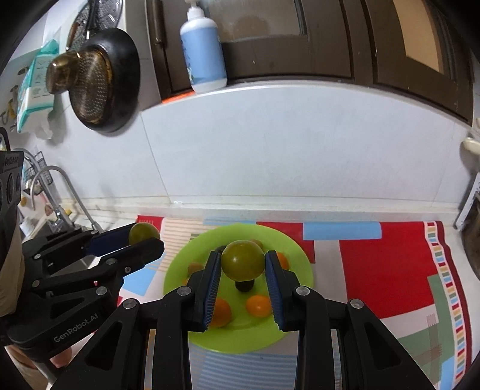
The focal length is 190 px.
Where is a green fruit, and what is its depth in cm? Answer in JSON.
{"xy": [242, 257], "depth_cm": 10.6}
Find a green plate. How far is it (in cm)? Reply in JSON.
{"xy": [247, 333], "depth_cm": 18.7}
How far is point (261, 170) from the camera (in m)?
0.295
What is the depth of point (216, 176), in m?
0.320
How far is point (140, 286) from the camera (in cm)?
26.5
